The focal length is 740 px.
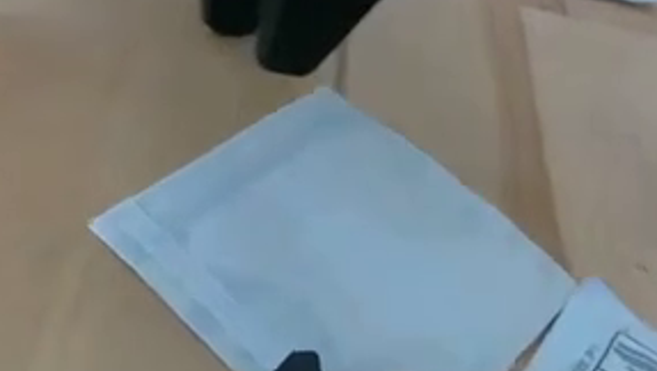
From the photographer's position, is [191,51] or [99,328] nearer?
[99,328]

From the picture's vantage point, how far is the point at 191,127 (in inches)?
5.46

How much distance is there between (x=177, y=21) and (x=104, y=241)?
59 millimetres

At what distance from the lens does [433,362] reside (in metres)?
0.12

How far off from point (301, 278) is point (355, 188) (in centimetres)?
2.4

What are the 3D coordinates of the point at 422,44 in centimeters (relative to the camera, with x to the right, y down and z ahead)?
(2.1, -3.1, 17.2)

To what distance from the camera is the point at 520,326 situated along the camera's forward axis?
12.6cm

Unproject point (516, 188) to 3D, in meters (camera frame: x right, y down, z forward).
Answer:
(0.036, 0.001, 0.148)

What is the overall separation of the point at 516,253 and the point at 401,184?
0.080 ft

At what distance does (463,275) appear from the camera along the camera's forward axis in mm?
130

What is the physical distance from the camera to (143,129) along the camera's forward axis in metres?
0.14

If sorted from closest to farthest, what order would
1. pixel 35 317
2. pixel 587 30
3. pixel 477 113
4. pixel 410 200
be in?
1. pixel 35 317
2. pixel 410 200
3. pixel 477 113
4. pixel 587 30

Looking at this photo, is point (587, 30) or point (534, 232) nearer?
point (534, 232)

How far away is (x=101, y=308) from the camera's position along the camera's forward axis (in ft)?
0.36

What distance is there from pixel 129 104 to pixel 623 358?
0.10 meters

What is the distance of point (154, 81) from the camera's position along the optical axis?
0.475 ft

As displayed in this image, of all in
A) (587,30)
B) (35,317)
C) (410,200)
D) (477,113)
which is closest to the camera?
(35,317)

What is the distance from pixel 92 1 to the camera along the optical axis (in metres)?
0.16

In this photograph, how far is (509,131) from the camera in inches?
6.26

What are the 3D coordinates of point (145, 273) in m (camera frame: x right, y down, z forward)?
(-0.029, 0.014, 0.115)

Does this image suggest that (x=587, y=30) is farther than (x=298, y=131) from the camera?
Yes
